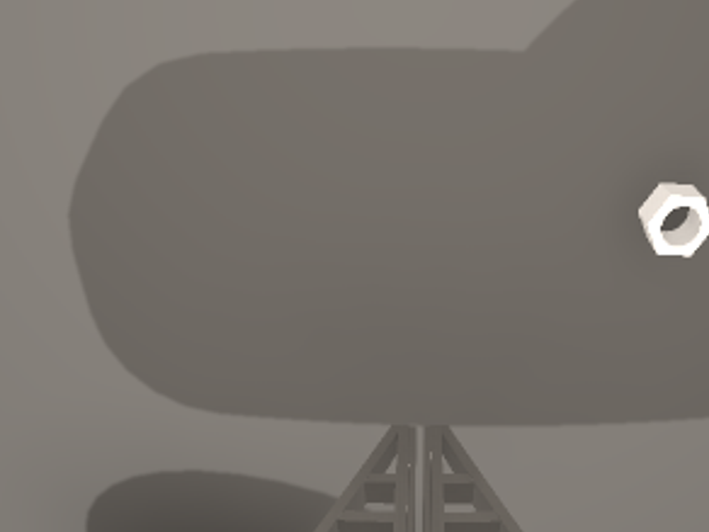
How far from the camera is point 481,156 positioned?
8.3cm

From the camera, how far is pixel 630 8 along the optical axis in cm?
6.9

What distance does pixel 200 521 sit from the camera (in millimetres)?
135

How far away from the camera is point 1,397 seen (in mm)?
124

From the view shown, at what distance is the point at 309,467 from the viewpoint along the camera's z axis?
0.119 m

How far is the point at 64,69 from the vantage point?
83 millimetres

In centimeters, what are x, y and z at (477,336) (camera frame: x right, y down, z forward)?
(2.0, 1.2, 9.8)

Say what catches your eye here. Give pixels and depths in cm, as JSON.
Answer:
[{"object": "nut", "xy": [688, 229], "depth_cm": 8.2}]

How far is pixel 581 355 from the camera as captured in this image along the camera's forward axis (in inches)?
3.85

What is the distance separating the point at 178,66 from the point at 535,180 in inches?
2.14

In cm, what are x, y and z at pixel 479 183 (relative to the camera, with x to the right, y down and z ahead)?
(1.8, -1.2, 8.5)

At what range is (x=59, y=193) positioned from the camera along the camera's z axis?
0.094 metres
